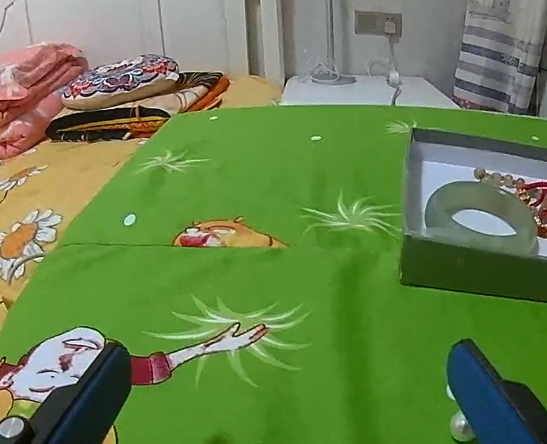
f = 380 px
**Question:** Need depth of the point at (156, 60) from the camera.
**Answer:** About 1077 mm.

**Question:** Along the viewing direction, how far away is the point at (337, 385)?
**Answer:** About 156 mm.

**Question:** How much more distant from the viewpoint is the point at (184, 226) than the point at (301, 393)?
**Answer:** About 116 mm.

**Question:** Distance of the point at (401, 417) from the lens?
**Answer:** About 139 mm.

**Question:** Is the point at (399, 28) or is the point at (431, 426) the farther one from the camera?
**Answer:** The point at (399, 28).

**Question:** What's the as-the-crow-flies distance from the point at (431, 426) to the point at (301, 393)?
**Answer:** About 58 mm.

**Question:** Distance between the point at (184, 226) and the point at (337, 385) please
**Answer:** About 160 mm.

